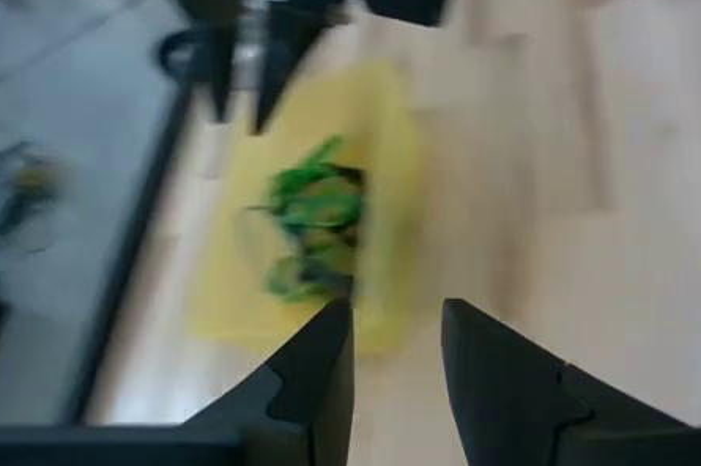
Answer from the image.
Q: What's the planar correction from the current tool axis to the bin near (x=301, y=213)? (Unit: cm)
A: 4.7 cm left, 5.5 cm down
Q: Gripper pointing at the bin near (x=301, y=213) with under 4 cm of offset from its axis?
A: no
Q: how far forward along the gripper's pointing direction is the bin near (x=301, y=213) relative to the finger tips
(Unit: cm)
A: about 24.5 cm
